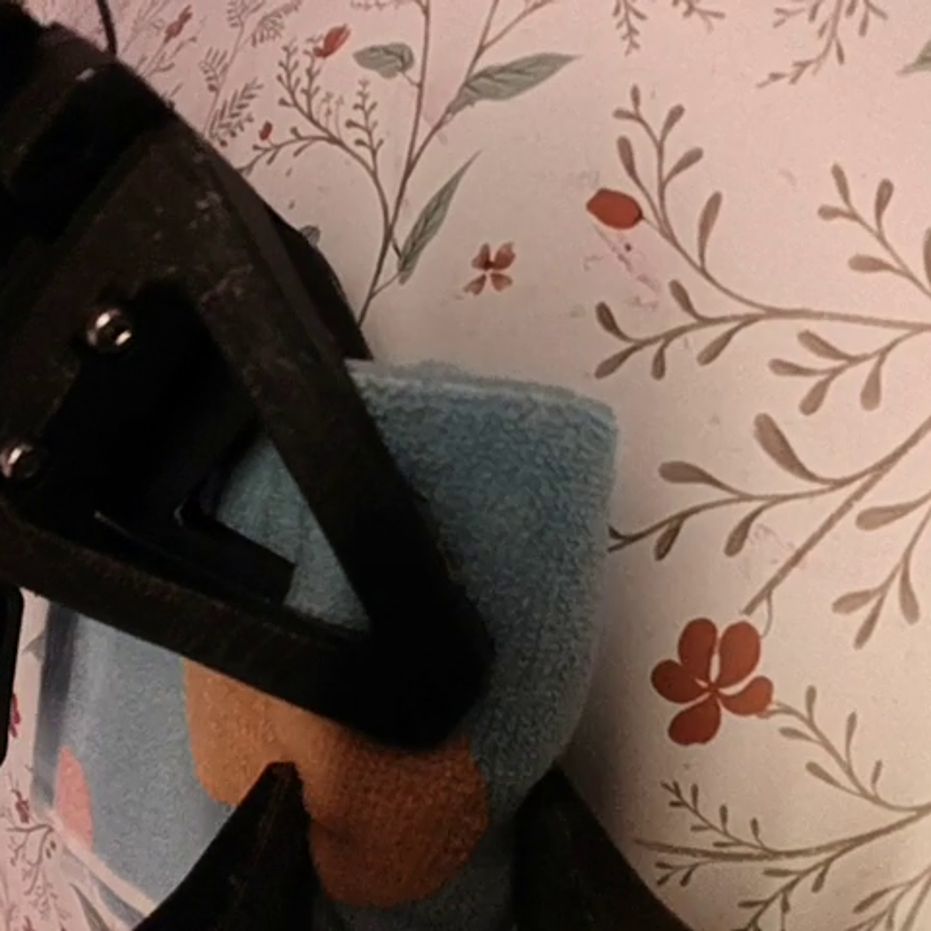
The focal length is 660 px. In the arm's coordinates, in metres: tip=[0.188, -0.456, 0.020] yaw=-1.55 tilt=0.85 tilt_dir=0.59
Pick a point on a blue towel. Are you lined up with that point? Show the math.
Blue towel: pixel (509, 460)
Going straight down, the gripper lands at: (412, 790)
Gap right in the image ≈ 0.023 m
Gap up in the image ≈ 0.047 m
Image right, in the arm's axes = (cos(yaw), sin(yaw)) = (cos(-1.55), sin(-1.55)) = (0.021, -1.000)
Image up, in the arm's axes = (-sin(yaw), cos(yaw)) = (1.000, 0.021)
Move = gap right × image right + gap up × image up = 0.023 × (0.021, -1.000) + 0.047 × (1.000, 0.021) = (0.047, -0.022) m
New position = tip + move = (0.188, -0.456) + (0.047, -0.022) = (0.235, -0.478) m
Distance to move = √(0.047² + (-0.022)²) = 0.052 m
Lined up (within 0.02 m)? 0.052 ≥ 0.02, so no
